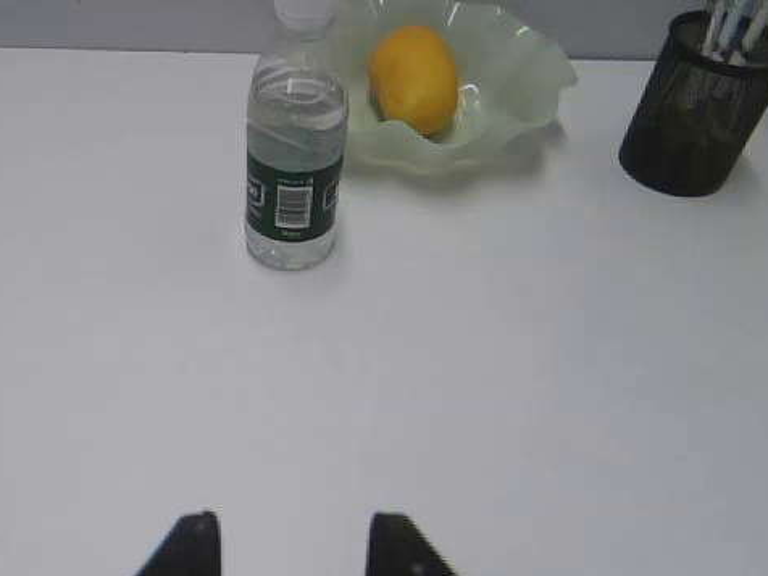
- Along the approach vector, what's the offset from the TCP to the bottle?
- 0.352 meters
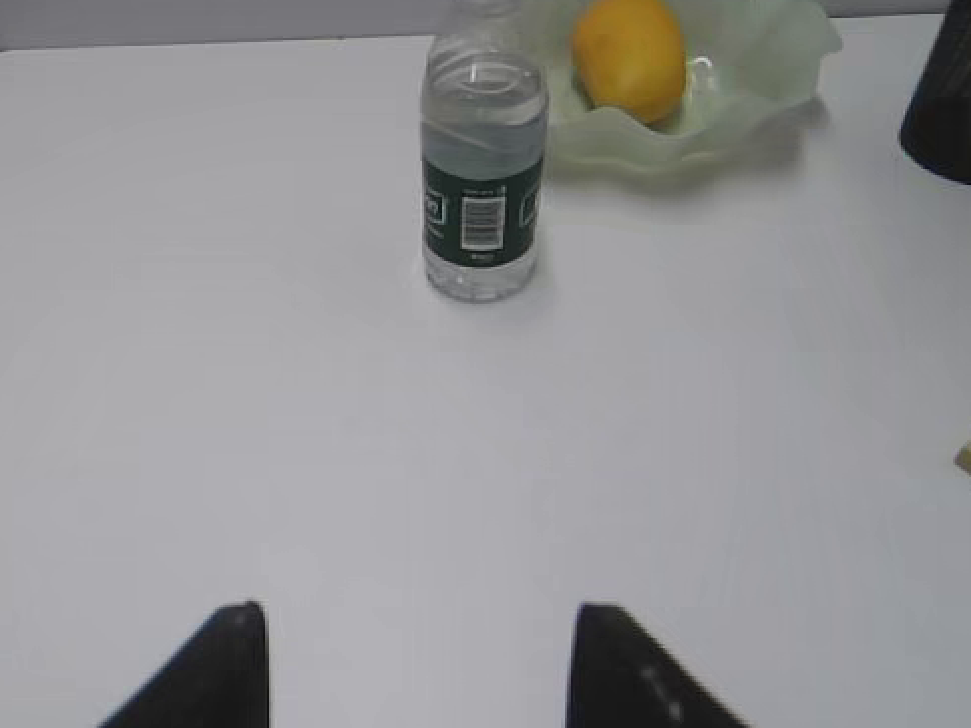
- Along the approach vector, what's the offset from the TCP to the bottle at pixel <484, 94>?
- 0.350 meters
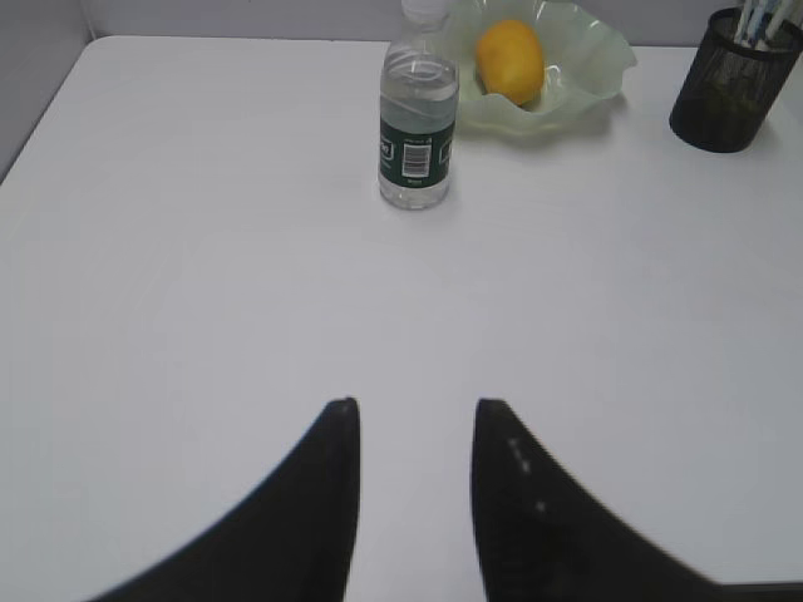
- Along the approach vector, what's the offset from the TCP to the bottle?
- 0.352 meters
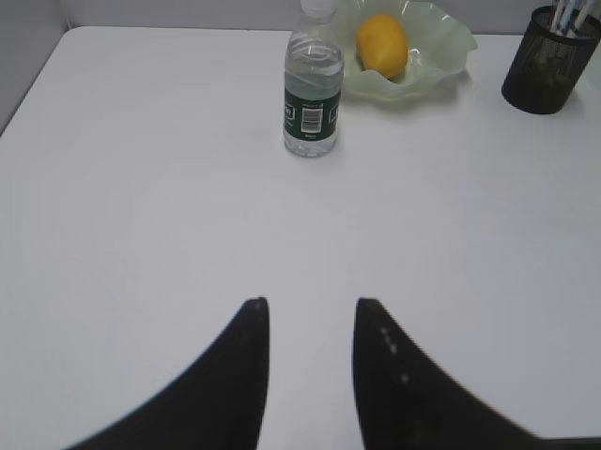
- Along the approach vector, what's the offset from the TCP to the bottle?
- 0.353 meters
